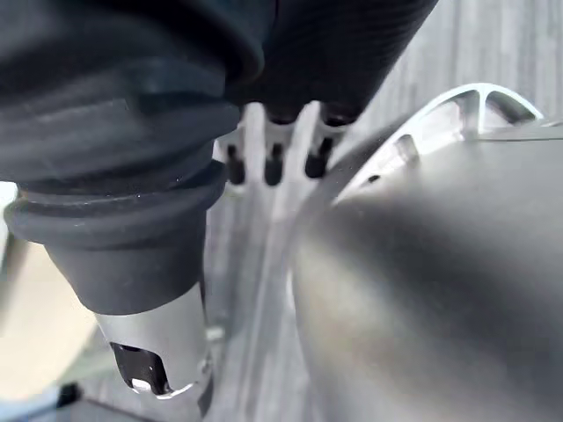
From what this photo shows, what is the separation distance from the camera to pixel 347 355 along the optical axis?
0.08 metres

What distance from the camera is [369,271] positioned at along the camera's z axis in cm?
9.0

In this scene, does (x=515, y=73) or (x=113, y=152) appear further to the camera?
(x=515, y=73)

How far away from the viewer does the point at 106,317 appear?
0.207 ft

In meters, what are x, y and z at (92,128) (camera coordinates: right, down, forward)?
(-0.025, -0.013, 0.037)

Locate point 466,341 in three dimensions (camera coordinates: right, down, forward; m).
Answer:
(0.048, 0.030, 0.066)

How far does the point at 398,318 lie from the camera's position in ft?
0.26

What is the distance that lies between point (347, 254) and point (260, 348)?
58.0 centimetres

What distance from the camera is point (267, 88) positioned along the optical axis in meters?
0.07

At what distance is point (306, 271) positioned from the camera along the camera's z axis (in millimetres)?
108

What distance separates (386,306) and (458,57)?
73.7 centimetres

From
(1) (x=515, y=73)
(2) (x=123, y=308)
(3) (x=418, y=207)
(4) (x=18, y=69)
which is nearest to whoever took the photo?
(4) (x=18, y=69)

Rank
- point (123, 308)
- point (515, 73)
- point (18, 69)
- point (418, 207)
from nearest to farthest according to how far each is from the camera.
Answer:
point (18, 69)
point (123, 308)
point (418, 207)
point (515, 73)

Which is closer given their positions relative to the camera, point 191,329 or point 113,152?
point 113,152

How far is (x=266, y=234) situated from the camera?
0.64 m

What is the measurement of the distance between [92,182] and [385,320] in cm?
8.1

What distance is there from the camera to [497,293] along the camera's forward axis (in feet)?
0.23

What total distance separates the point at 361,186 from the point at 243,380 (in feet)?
2.04

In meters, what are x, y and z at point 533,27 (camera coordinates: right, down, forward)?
(0.561, -0.419, 0.550)

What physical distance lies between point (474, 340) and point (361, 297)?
0.03 metres

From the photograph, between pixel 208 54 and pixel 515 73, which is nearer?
pixel 208 54

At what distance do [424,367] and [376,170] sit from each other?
0.09 metres

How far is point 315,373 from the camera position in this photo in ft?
0.30
